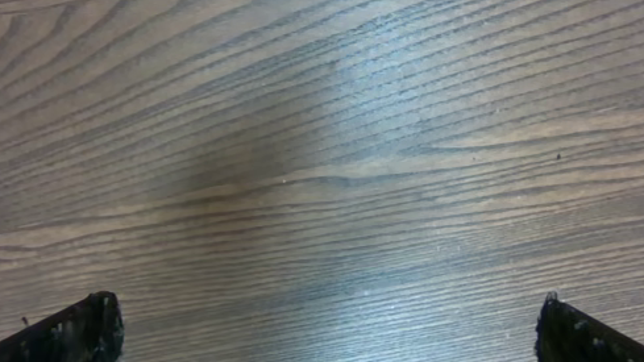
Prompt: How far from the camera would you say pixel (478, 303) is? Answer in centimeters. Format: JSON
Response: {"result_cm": 27.4}

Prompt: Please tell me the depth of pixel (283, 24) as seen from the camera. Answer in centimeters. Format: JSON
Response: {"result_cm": 24.6}

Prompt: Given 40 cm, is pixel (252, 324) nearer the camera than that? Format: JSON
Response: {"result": true}

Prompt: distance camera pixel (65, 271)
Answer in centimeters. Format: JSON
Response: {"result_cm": 27.0}

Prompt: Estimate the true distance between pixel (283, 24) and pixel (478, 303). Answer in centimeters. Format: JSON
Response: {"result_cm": 21.1}

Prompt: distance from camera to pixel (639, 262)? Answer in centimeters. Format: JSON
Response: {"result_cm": 27.0}

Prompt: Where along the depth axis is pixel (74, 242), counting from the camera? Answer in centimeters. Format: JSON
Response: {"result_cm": 26.7}

